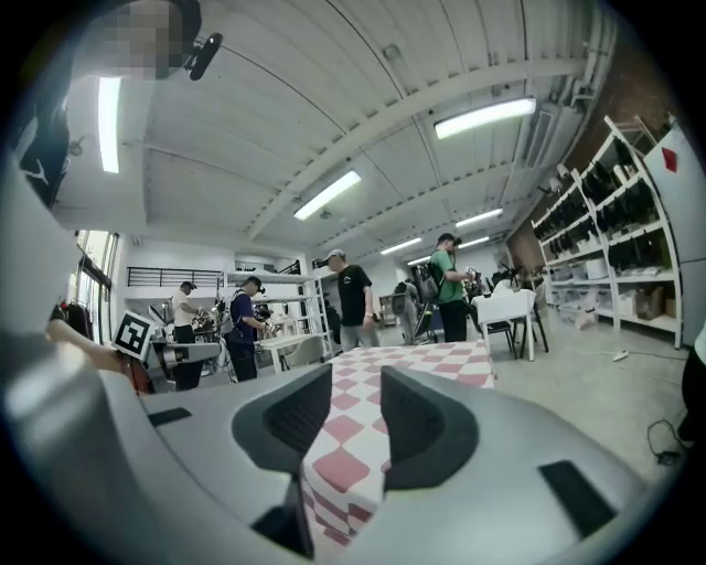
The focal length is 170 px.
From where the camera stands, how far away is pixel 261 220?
2.646 m

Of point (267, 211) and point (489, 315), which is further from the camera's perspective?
point (267, 211)

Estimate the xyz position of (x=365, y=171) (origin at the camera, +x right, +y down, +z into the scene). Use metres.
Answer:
(0.151, -1.709, 2.229)

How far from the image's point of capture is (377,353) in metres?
0.804

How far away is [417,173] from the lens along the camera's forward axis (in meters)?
2.395

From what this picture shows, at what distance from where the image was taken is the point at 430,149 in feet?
6.182

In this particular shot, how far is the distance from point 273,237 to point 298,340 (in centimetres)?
262.3

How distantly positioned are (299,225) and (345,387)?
351.7 centimetres

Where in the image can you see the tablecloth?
(338, 469)

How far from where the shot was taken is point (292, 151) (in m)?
1.643

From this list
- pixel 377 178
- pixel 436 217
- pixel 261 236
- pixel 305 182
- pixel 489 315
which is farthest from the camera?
pixel 436 217

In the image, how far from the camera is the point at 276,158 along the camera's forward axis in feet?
5.476

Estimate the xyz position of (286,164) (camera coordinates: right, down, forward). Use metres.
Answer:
(-0.915, -1.573, 1.817)

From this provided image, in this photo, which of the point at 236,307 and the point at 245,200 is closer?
the point at 236,307

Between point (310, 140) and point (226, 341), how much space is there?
8.253ft

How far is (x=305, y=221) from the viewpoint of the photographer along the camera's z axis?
129.21 inches

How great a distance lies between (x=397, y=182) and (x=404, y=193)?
406 millimetres

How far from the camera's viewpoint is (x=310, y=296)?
3.538m
